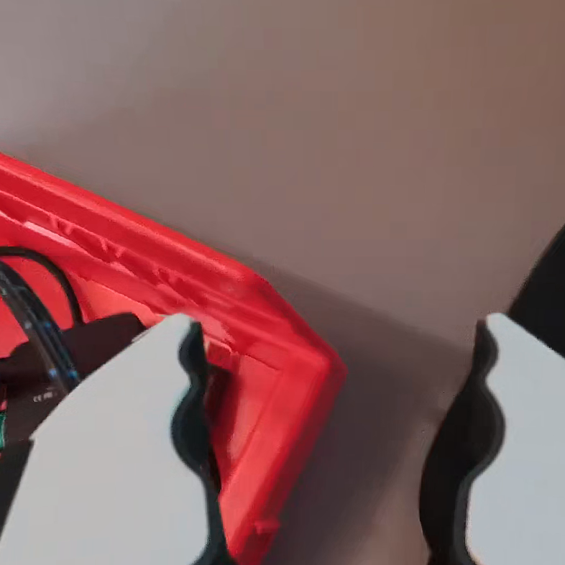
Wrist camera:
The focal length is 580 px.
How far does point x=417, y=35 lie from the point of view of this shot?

~30 cm

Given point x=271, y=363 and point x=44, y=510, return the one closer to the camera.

Point x=44, y=510

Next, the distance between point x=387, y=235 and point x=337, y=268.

~3 cm

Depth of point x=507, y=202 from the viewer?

~25 cm

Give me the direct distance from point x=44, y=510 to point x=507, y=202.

~23 cm

